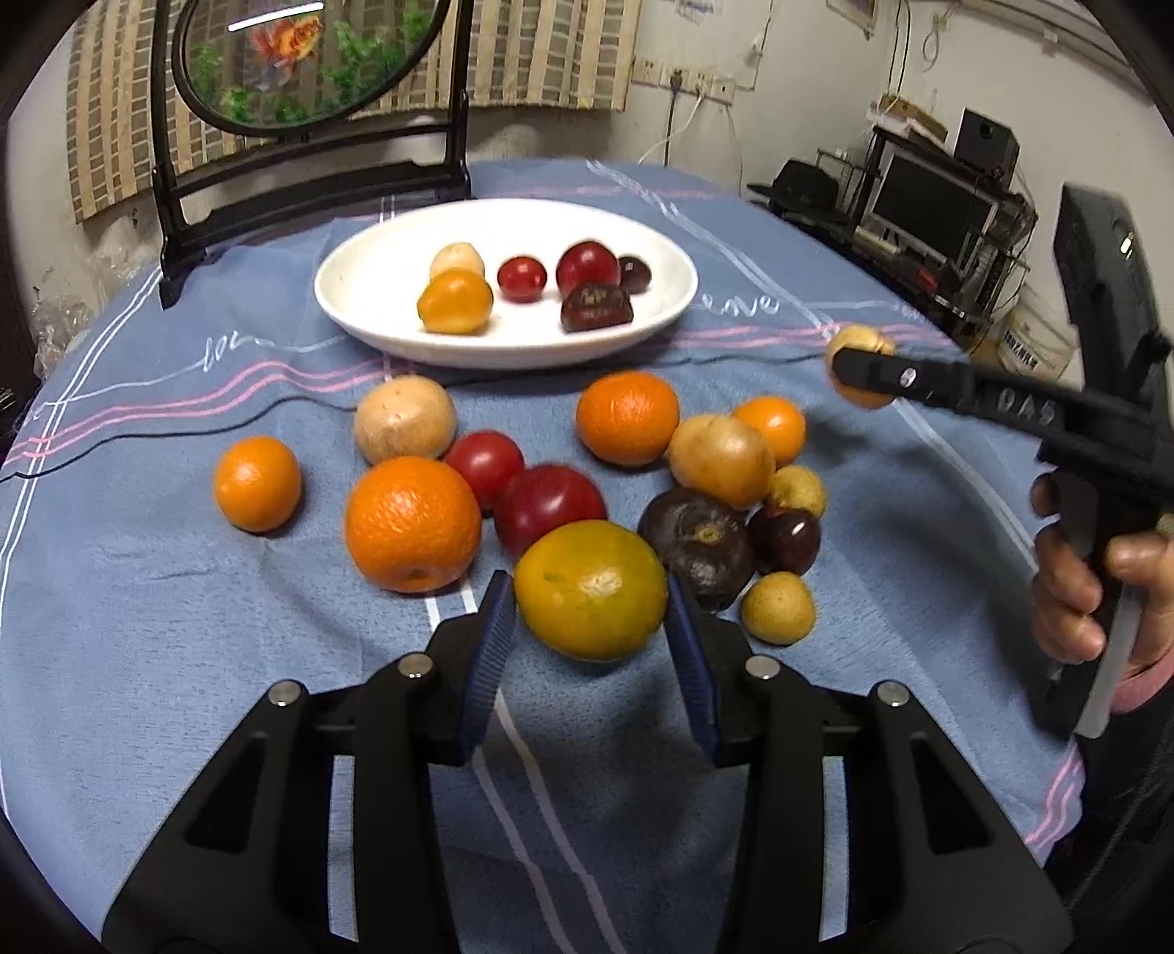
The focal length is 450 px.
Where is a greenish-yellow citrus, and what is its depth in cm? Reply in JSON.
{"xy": [589, 591], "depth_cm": 11.1}
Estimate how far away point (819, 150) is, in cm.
106.7
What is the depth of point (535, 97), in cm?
73.3
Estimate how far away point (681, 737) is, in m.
0.12
